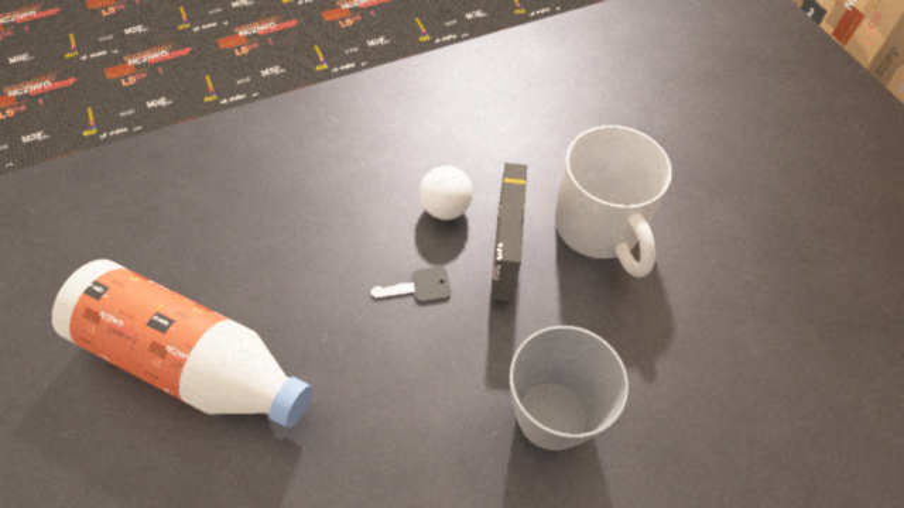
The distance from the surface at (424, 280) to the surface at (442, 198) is 0.065 m.
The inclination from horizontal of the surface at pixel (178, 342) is 10°.
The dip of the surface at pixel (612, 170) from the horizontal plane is 87°.
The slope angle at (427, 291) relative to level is 1°.
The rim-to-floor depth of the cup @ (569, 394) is 0.066 m.
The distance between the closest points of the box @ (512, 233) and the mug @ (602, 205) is 0.027 m.
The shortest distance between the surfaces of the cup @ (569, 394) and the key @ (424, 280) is 0.091 m.
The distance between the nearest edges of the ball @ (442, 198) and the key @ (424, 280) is 0.040 m.
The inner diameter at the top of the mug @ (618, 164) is 0.075 m.
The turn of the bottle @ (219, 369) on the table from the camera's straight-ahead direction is 67°.
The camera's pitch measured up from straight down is 32°.
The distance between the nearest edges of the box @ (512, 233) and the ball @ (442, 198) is 0.022 m.
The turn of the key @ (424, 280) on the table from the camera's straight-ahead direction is 77°.
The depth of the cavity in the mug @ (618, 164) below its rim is 0.072 m.
